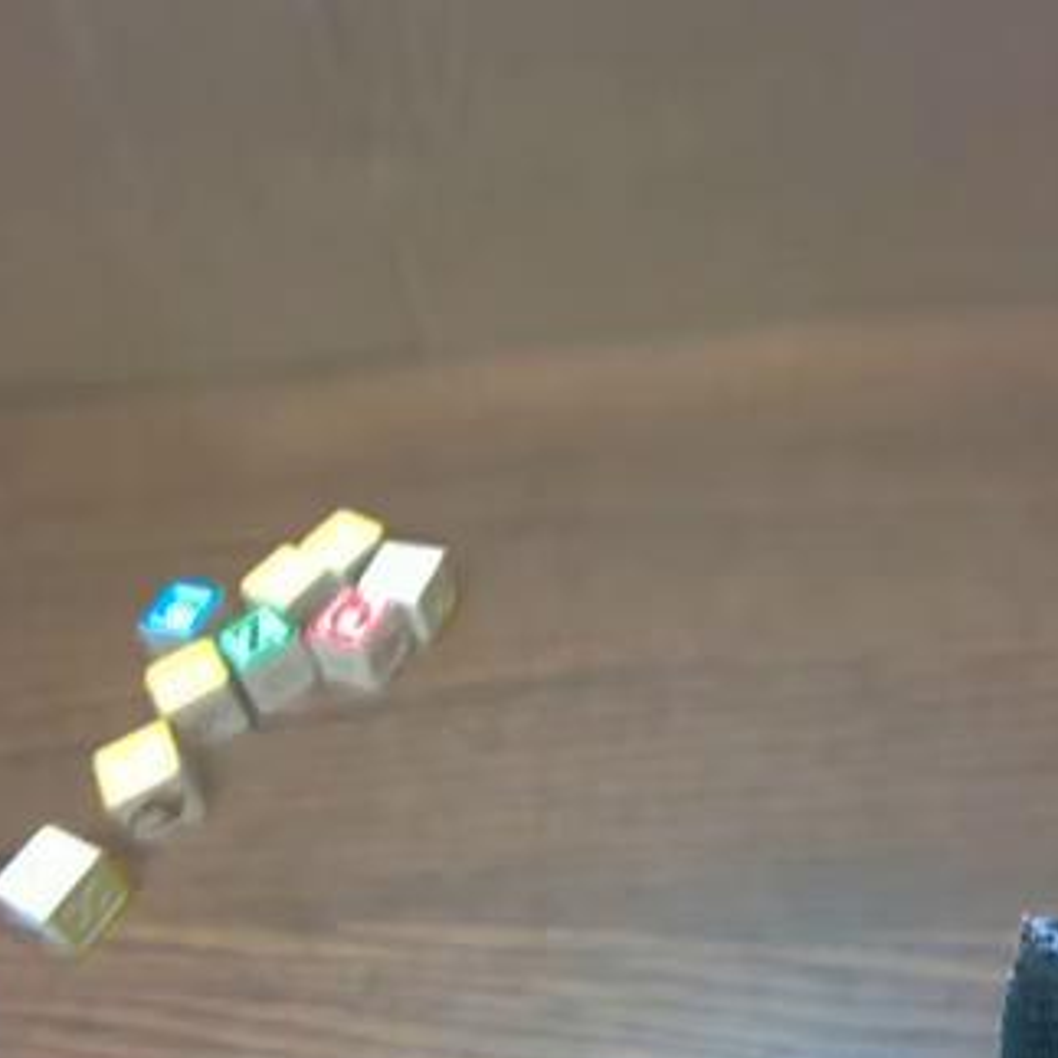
- the green-faced cube @ [266, 653]-the yellow-faced cube @ [60, 889] closer to camera: the yellow-faced cube
- width of the yellow-faced cube @ [60, 889]: 42 mm
